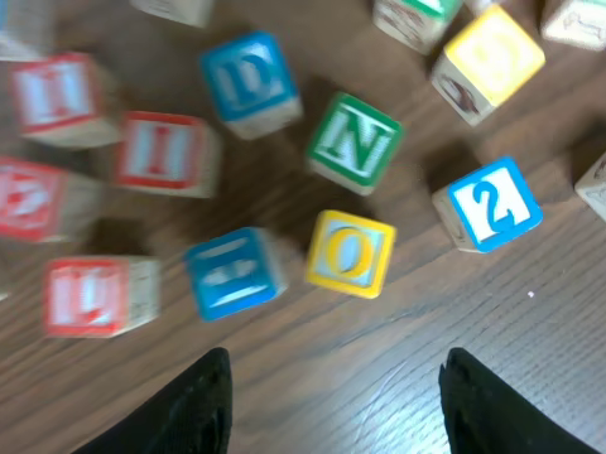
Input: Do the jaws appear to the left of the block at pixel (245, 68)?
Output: no
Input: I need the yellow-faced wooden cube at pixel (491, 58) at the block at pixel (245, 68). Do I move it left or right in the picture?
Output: left
